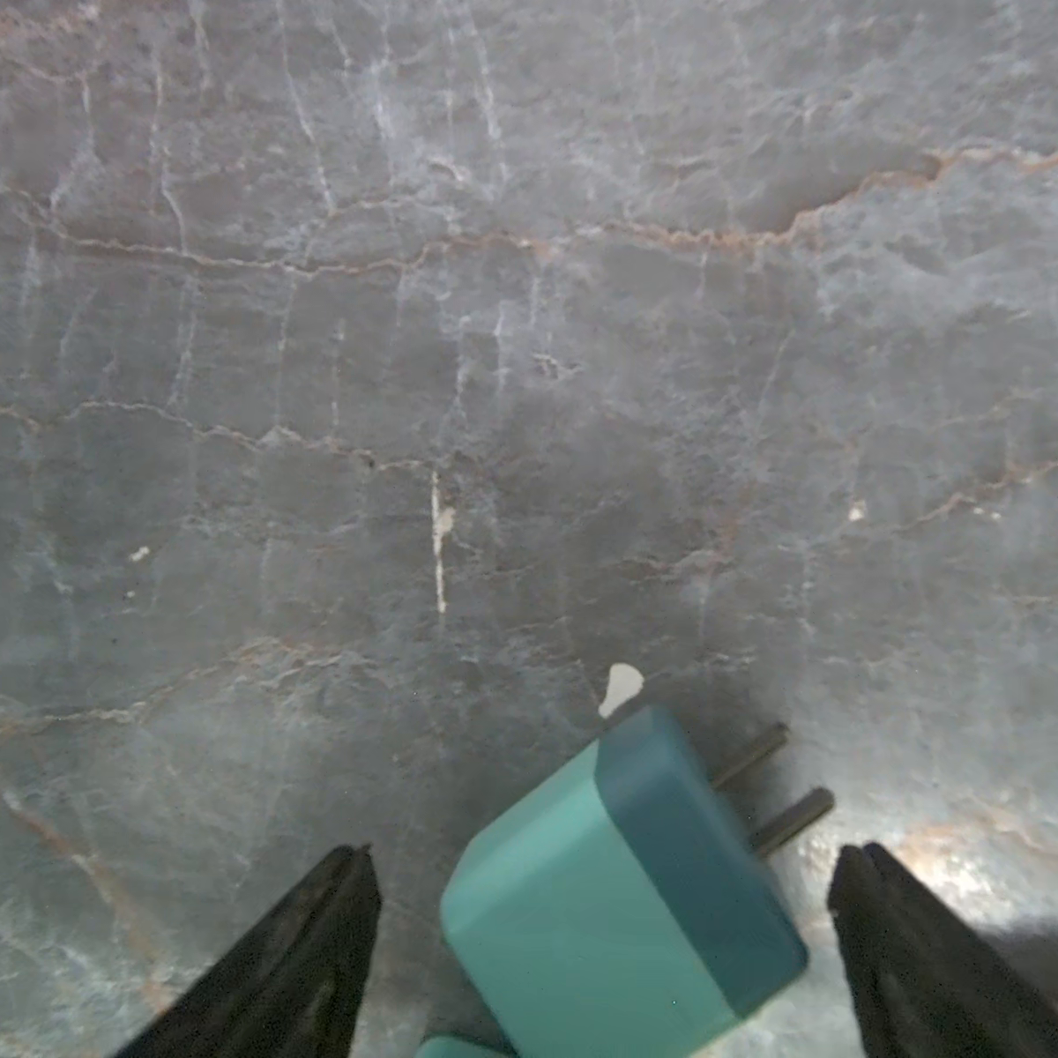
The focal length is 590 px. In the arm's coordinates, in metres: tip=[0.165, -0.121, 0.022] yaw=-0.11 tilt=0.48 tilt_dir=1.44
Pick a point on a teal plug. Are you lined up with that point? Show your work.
Teal plug: at (588, 935)
Where the gripper would land: (603, 870)
Error right in the image ≈ -0.002 m
Error up in the image ≈ -0.008 m
Image right, in the arm's axes = (cos(yaw), sin(yaw)) = (cos(-0.11), sin(-0.11)) = (0.994, -0.110)
Image up, in the arm's axes = (-sin(yaw), cos(yaw)) = (0.110, 0.994)
Move = error right × image right + error up × image up = -0.002 × (0.994, -0.110) + (-0.008) × (0.110, 0.994) = (-0.003, -0.008) m
Target = tip + move = (0.165, -0.121) + (-0.003, -0.008) = (0.162, -0.129) m
Length of the move = √((-0.003)² + (-0.008)²) = 0.009 m
Lined up (within 0.02 m)? 0.009 < 0.02, so yes
